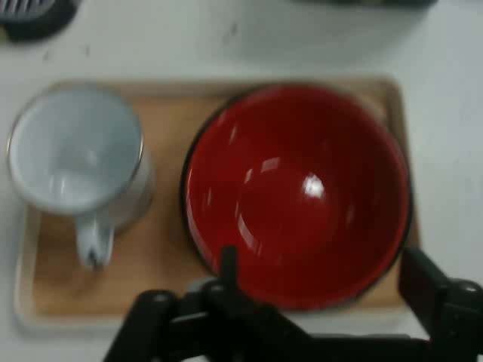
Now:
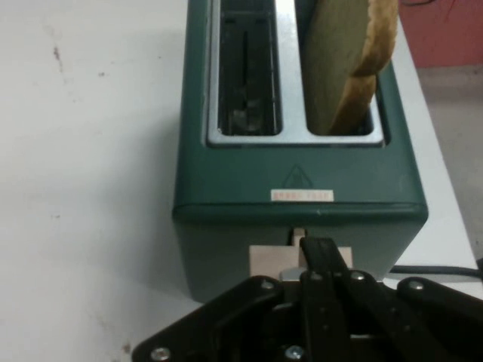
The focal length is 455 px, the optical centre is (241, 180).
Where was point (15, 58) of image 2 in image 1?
out of view
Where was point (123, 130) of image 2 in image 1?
out of view
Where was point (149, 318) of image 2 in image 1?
[249, 16]
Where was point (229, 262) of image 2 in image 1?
out of view
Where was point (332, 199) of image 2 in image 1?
out of view
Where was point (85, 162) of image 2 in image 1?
out of view
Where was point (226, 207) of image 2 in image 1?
out of view
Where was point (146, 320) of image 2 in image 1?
[247, 18]
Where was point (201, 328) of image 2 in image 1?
on the gripper
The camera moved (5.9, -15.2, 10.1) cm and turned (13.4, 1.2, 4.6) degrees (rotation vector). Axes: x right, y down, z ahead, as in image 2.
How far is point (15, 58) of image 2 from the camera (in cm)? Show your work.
Same point in image 1: out of view, so can't triangulate
Depth: about 49.7 cm
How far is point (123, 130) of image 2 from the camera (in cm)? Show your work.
Same point in image 1: out of view, so can't triangulate
Depth: about 44.3 cm
